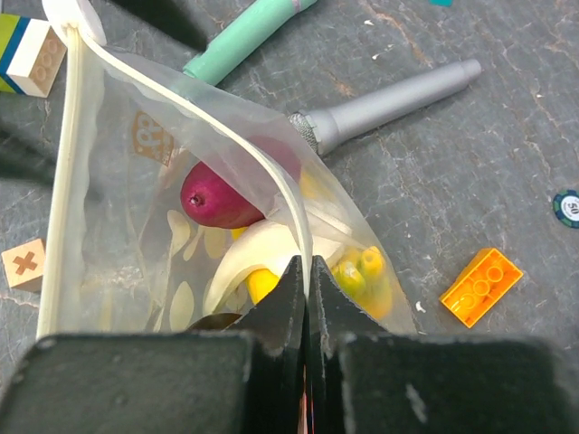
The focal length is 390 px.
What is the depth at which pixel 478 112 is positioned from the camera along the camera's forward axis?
40.2cm

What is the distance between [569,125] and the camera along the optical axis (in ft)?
1.319

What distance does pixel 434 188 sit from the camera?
373mm

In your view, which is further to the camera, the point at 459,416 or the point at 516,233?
the point at 516,233

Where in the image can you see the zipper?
[188,107]

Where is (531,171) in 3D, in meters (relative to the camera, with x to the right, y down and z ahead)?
(0.247, -0.047, 0.383)

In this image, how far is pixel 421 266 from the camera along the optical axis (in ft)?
1.142

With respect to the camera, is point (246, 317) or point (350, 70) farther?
point (350, 70)

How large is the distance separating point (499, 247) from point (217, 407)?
38.5 cm

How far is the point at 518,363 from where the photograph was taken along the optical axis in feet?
0.103

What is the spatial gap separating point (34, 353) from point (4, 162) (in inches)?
5.54

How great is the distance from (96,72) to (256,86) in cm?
29.8

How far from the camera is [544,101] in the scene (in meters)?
0.410

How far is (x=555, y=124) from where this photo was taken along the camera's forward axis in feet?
1.318

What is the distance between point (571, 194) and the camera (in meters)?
0.373

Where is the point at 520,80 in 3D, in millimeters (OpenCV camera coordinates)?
(257, -152, 418)

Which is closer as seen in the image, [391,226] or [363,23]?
[391,226]

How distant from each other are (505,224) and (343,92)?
0.208 meters
